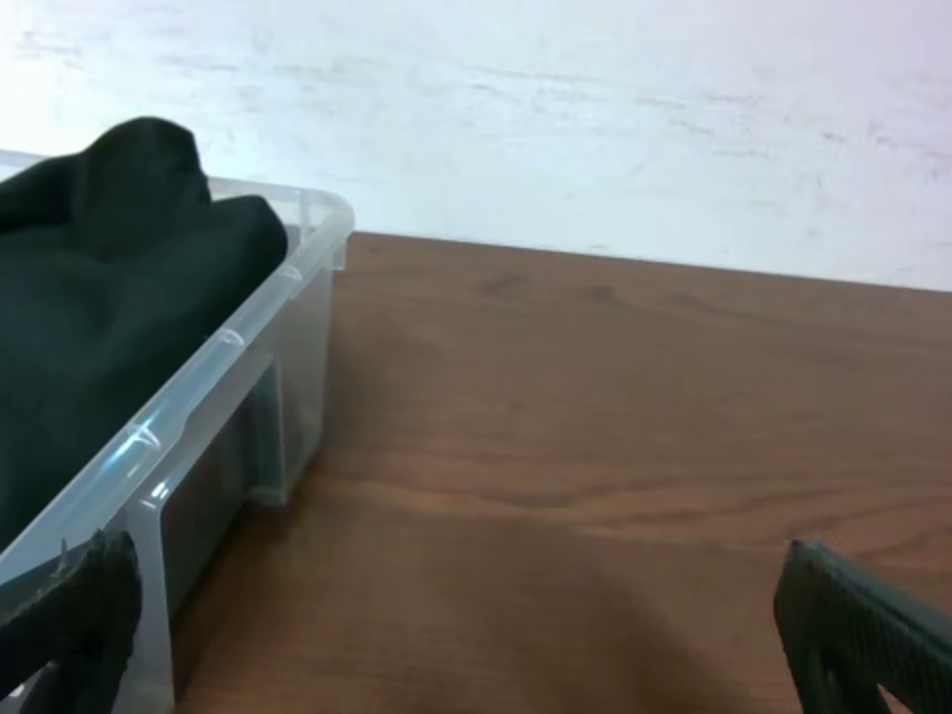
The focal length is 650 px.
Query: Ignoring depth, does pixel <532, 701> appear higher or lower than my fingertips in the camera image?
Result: Lower
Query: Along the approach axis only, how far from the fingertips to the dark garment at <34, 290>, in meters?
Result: Approximately 0.129m
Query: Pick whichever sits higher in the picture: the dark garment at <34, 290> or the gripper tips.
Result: The dark garment at <34, 290>
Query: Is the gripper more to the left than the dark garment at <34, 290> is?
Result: Nope
